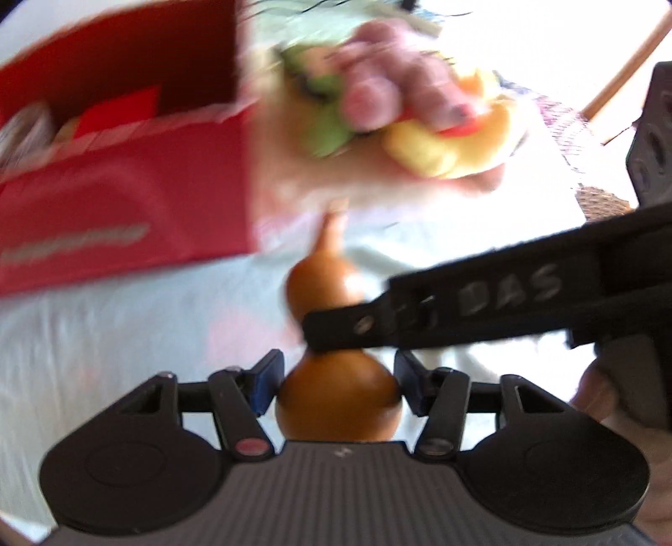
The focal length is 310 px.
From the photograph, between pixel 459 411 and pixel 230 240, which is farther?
pixel 230 240

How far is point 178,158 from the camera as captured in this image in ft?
0.370

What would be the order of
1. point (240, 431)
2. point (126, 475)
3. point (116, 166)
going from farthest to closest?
point (116, 166)
point (240, 431)
point (126, 475)

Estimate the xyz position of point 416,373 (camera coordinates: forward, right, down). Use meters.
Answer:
(0.104, 0.025, 0.033)

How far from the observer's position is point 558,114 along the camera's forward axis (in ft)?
2.602

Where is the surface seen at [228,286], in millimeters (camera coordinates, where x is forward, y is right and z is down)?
(203, -80, 5)

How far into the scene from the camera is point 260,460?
5.5 centimetres

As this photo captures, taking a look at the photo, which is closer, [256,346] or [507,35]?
[256,346]

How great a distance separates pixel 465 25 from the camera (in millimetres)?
565

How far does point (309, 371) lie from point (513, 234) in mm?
276

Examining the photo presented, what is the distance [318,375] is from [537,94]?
118.8 centimetres

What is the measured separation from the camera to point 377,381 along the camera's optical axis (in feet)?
0.360

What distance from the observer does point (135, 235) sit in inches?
5.88

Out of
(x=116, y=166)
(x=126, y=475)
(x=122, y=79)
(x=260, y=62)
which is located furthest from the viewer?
(x=260, y=62)

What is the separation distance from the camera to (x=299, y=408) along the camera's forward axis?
110mm

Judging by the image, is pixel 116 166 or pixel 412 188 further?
pixel 412 188

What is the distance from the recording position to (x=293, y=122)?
0.239m

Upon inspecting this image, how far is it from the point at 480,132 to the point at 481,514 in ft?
0.894

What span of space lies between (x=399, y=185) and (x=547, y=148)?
1.121 feet

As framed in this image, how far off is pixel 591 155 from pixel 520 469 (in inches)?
46.42

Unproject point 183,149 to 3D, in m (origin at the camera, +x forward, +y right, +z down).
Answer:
(0.110, -0.068, -0.054)

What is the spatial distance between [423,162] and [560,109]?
1.074 metres

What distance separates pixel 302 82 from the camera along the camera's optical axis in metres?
0.200
